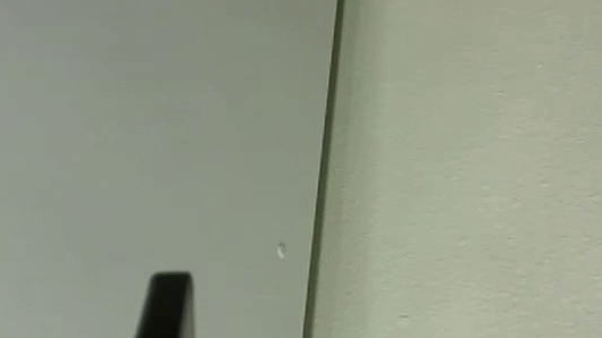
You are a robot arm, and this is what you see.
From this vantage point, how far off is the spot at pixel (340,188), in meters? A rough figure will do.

About 0.82 meters

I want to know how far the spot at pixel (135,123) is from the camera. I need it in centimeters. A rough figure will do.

About 62 centimeters

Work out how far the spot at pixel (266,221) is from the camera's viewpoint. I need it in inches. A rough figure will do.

About 29 inches

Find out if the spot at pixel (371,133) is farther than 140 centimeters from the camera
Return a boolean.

False

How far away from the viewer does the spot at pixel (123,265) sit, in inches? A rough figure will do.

About 22 inches

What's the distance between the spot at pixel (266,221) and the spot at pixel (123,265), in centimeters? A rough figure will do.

About 18 centimeters

